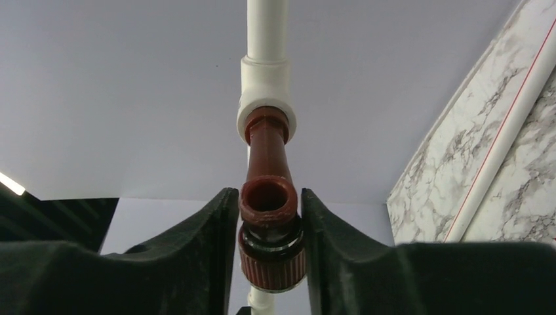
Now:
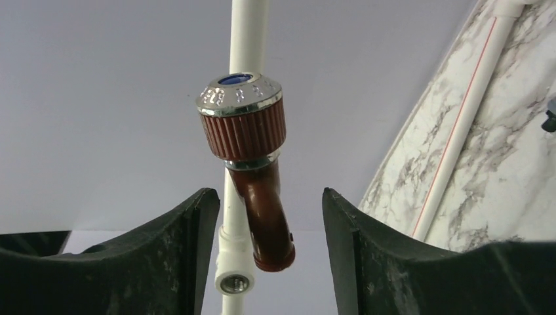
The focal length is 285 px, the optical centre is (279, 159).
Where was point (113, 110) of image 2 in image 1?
[145, 83]
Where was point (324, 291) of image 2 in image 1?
hidden
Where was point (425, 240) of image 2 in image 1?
[471, 222]
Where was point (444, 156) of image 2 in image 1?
[502, 130]
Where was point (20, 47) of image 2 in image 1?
[52, 23]
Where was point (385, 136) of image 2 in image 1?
[432, 105]
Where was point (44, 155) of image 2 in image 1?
[87, 129]
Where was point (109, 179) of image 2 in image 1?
[147, 151]
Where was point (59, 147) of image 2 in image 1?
[99, 121]
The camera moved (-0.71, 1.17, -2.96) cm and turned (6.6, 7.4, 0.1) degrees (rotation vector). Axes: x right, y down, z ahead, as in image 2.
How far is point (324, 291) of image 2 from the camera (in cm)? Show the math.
Match in image 1: hidden, so can't triangulate
Estimated depth ≈ 88.9 cm
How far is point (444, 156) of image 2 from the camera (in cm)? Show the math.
Match in image 1: (502, 130)
Lens distortion: small
With the camera's turn undone = (502, 130) rotated by (-6.6, -7.4, -0.1) degrees = (447, 164)
Disparity in y = 164 - 156 = 8 px, too small to triangulate
Estimated depth ≈ 51.3 cm
